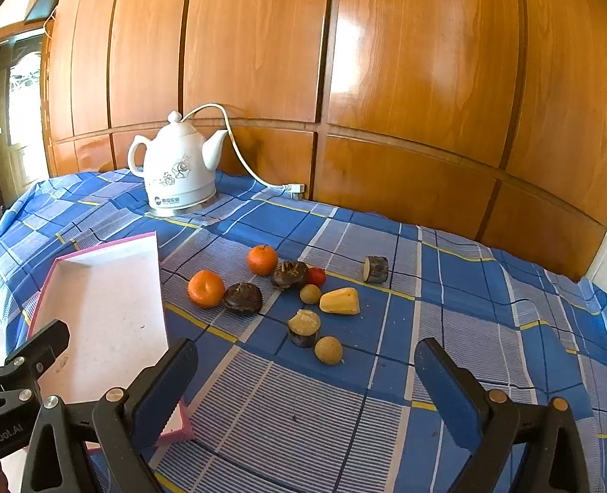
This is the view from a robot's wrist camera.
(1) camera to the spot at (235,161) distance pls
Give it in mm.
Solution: 610
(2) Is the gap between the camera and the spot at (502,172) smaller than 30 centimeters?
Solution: No.
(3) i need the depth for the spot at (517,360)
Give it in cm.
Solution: 23.2
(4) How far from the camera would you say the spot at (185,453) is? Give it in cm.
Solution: 14.2
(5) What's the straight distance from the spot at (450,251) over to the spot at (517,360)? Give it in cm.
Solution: 24.6
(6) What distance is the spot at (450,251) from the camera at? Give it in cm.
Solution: 43.7
